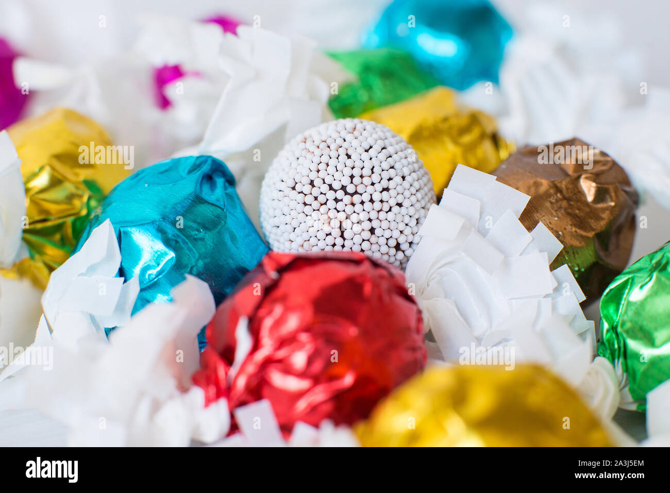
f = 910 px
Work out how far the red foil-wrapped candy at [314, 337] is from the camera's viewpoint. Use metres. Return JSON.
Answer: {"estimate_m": 0.129}
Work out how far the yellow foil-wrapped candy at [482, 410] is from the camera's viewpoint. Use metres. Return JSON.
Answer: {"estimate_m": 0.121}
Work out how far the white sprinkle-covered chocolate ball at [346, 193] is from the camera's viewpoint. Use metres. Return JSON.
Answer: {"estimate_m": 0.151}
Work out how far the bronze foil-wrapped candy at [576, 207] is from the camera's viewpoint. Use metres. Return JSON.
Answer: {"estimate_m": 0.163}
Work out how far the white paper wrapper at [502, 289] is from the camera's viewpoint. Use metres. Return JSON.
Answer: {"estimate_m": 0.152}
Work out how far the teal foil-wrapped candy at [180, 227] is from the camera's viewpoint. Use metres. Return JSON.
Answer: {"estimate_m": 0.150}
